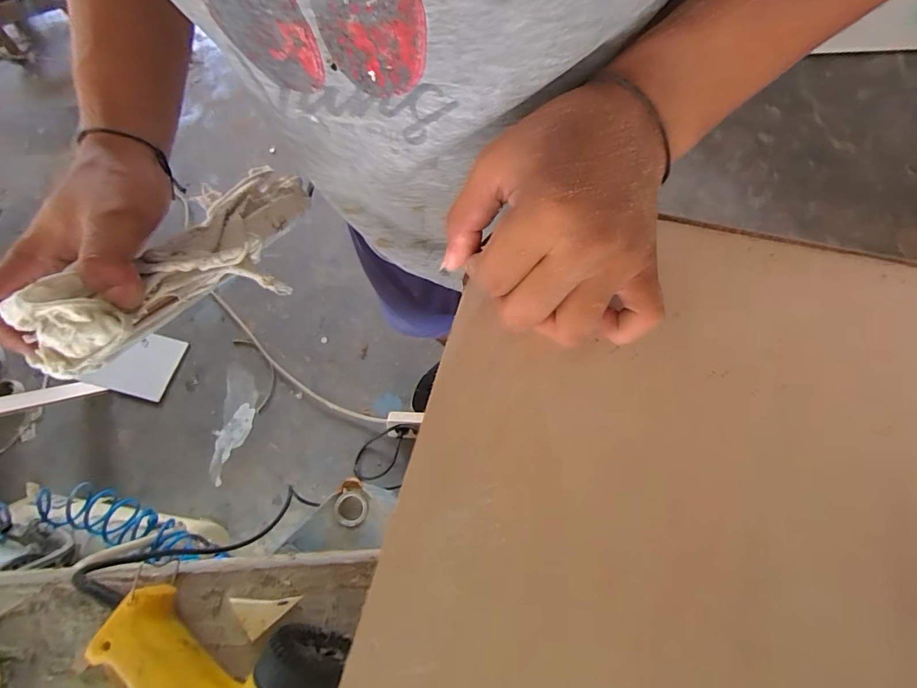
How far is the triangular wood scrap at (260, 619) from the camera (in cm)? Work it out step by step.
Opposite edges: (227, 600), (302, 598)
Actual size ≈ 5.6 cm
Size in pixels = sqrt((302 - 227)^2 + (600 - 598)^2) = 75 px
Focal length ≈ 440 px
Depth = focal length * actual size / size in pixels = 440 * 5.6 / 75 = 32.9 cm
